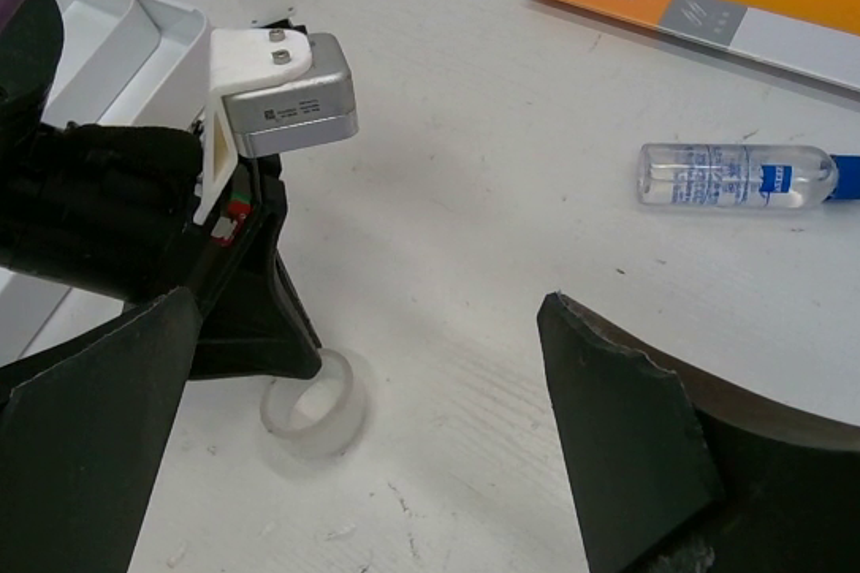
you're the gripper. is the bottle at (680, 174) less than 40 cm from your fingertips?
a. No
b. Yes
b. Yes
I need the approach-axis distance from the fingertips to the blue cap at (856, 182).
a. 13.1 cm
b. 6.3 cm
a. 13.1 cm
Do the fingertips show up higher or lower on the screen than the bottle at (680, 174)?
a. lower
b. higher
a. lower
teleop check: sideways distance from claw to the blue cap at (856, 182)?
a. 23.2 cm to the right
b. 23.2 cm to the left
a. 23.2 cm to the right
